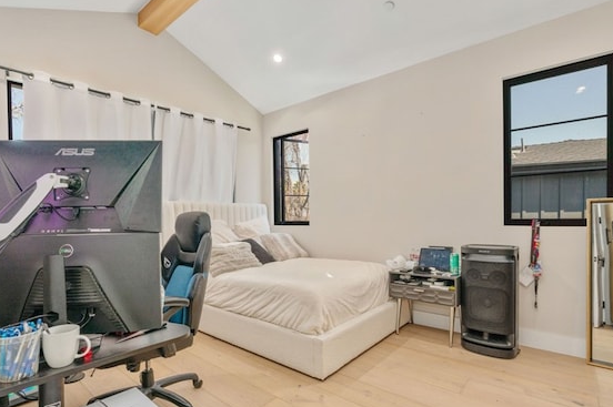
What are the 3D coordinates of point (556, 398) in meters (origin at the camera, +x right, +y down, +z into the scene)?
(1.51, 1.18, 1.96)

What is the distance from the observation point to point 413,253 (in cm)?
334

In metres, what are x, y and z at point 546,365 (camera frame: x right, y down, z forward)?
(1.78, 1.21, 2.41)

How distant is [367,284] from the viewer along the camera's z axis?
272 cm

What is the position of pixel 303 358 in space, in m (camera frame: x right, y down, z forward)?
(-0.02, 1.08, 2.19)

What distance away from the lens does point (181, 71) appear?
3831 millimetres

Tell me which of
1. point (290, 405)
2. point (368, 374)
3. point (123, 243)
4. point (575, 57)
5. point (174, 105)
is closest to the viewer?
point (123, 243)

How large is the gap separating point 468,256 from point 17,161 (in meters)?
2.92

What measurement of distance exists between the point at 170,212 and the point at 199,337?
133 cm

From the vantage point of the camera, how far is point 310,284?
92.1 inches

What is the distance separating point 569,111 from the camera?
277 centimetres

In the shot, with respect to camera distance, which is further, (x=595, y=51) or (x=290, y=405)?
(x=595, y=51)

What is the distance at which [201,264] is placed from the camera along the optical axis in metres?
1.86

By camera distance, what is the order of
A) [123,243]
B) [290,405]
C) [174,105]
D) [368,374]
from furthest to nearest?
[174,105] → [368,374] → [290,405] → [123,243]

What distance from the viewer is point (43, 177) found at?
82cm

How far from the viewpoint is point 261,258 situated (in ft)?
11.4

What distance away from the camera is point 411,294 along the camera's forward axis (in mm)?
2923

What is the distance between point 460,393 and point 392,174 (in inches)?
83.8

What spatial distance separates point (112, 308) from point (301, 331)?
1562 millimetres

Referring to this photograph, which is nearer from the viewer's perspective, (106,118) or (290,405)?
(290,405)

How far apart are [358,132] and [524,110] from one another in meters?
1.58

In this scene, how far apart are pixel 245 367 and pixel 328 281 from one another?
888mm
